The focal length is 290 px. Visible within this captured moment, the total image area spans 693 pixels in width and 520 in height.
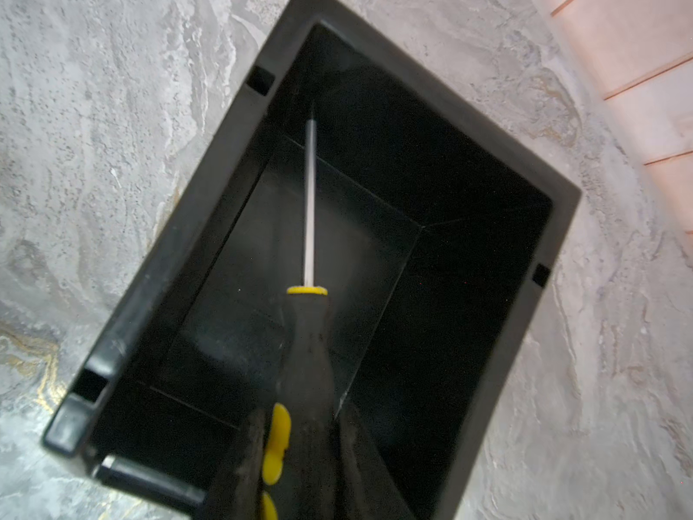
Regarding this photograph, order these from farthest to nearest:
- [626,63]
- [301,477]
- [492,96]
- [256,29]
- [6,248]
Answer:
[626,63] > [492,96] > [256,29] > [6,248] > [301,477]

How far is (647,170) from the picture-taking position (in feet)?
0.83

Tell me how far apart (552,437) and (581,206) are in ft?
0.50

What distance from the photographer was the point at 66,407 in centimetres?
6.8

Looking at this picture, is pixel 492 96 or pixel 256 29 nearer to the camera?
pixel 256 29

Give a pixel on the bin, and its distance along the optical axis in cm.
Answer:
(173,239), 7.9 cm

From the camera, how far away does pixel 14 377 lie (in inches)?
4.66

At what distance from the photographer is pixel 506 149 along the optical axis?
11.7 centimetres

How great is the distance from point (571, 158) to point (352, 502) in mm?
255

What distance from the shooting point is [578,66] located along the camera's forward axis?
23.3 centimetres

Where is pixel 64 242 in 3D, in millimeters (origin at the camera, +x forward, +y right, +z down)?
(126, -139, -8)

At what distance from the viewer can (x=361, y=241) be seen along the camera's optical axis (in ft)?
0.58

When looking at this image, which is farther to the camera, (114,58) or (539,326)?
(539,326)

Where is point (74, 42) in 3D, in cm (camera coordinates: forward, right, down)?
(12.8, -13.7, -10.2)

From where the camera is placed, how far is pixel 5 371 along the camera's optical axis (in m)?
0.12

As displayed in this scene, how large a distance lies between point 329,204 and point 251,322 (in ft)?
0.25

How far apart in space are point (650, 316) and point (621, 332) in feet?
0.10

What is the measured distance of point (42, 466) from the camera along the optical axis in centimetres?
12.2
